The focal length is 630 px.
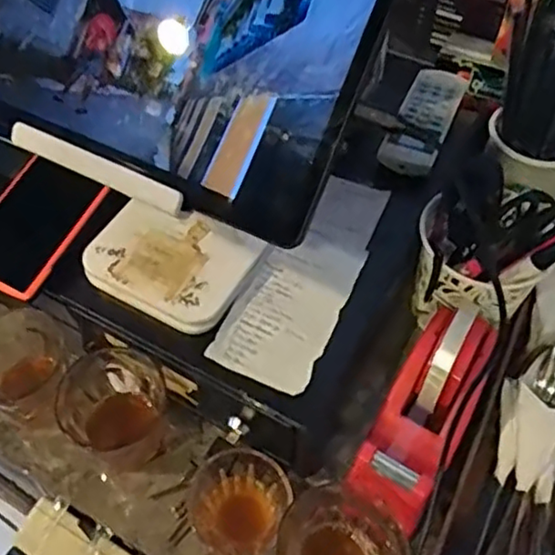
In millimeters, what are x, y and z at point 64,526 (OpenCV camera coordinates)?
(-163, 189, 483)

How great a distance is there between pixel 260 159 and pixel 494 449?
0.308m

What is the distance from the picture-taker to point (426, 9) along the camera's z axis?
2.591 feet

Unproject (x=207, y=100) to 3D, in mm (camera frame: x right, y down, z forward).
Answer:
(-38, -97, 337)

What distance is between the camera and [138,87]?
0.351 m

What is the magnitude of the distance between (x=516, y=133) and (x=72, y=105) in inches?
15.38

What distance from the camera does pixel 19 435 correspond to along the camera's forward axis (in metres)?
0.522

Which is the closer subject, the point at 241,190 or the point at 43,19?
the point at 241,190

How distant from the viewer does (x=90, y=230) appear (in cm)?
48.3

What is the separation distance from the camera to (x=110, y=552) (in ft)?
1.551

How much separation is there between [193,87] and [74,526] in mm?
346

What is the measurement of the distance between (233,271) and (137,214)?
0.090m

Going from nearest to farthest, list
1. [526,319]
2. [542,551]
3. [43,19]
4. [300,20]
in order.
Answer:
[300,20], [43,19], [542,551], [526,319]

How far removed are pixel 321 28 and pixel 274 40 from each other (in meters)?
0.025

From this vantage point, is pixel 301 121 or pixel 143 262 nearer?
pixel 301 121

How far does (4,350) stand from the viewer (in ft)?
1.694

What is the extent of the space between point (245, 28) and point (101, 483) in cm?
35.6

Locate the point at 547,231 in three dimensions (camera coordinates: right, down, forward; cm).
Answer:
(21.1, -3.7, 51.0)

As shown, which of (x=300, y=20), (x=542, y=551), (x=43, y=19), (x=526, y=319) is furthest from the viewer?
(x=526, y=319)

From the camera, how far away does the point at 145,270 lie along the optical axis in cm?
46.2

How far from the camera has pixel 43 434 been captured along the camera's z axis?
0.505 m

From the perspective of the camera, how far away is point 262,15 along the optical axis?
0.327 metres
